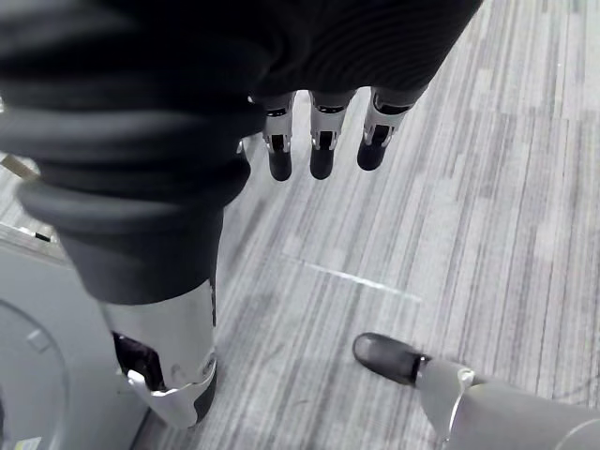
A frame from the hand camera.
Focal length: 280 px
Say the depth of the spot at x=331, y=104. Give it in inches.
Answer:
4.6
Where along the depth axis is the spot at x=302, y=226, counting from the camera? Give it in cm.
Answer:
66.8
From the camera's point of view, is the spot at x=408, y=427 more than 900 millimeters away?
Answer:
No.
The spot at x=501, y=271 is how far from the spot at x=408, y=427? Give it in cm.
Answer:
32.8
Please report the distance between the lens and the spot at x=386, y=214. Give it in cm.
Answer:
63.0
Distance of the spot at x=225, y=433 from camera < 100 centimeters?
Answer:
Yes.
